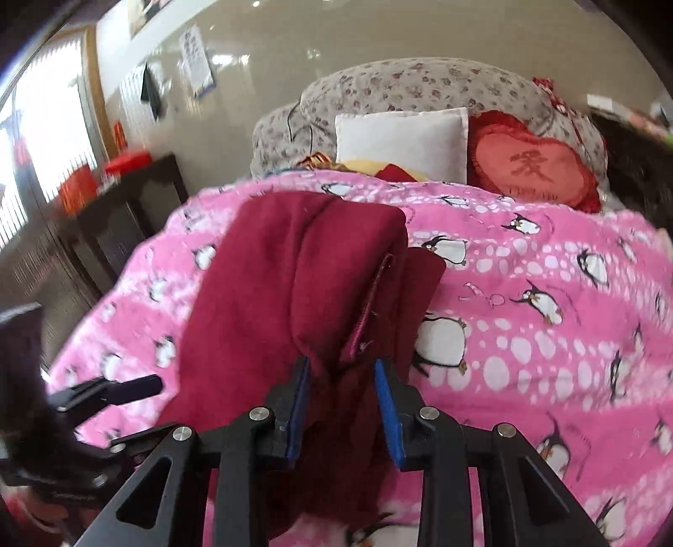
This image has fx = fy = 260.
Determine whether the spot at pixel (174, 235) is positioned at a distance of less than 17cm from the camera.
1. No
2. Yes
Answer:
1
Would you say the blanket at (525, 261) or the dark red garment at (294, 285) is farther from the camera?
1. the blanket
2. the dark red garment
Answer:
1
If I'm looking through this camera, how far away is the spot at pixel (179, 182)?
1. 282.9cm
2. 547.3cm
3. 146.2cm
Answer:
3
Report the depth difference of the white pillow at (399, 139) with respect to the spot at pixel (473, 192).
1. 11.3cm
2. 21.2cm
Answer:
2
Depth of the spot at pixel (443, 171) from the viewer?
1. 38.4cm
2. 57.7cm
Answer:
2
